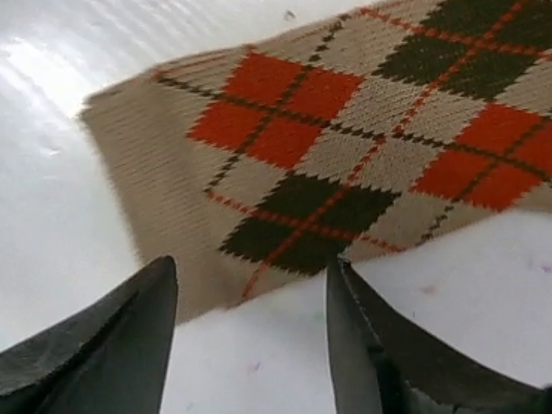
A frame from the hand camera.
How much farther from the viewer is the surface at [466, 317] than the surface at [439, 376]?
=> 133 millimetres.
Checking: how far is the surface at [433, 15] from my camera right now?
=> 172 millimetres.
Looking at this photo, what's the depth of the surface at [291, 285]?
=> 205 millimetres.
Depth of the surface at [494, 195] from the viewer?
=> 190 millimetres.
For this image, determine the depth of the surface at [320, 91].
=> 178 millimetres.
